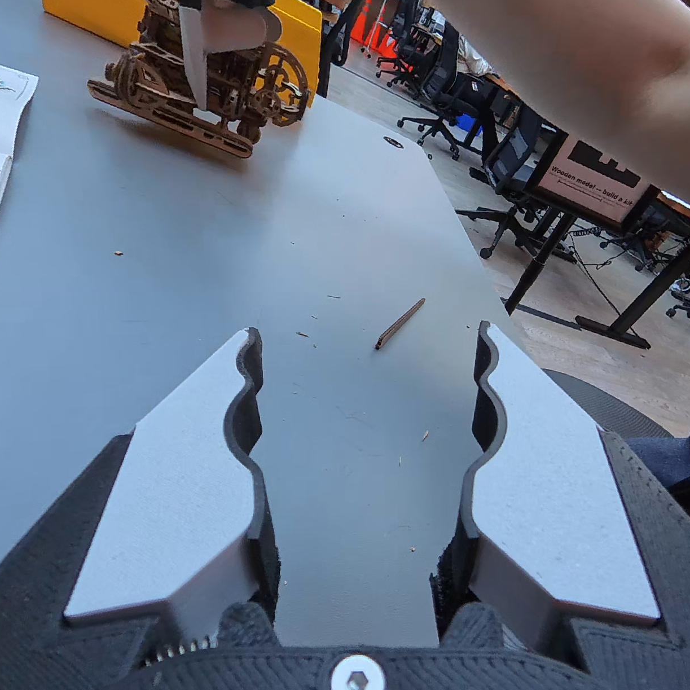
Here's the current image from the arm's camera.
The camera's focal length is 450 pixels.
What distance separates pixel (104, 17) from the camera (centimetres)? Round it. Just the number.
51

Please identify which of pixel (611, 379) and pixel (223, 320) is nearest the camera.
pixel (223, 320)

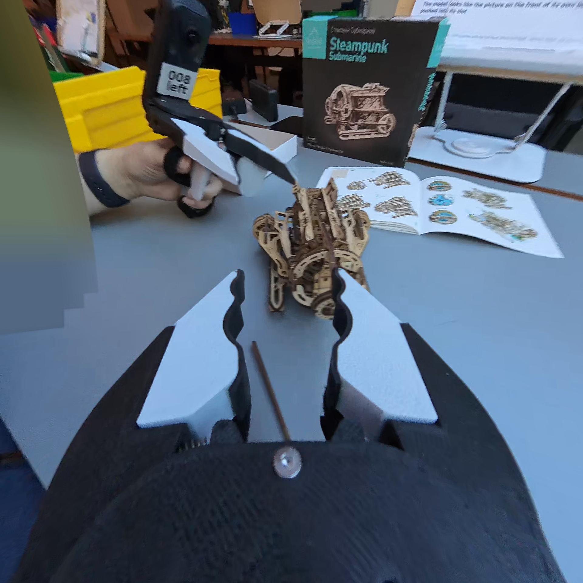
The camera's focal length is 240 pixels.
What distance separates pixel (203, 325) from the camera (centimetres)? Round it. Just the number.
9

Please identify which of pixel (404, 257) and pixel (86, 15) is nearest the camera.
pixel (404, 257)

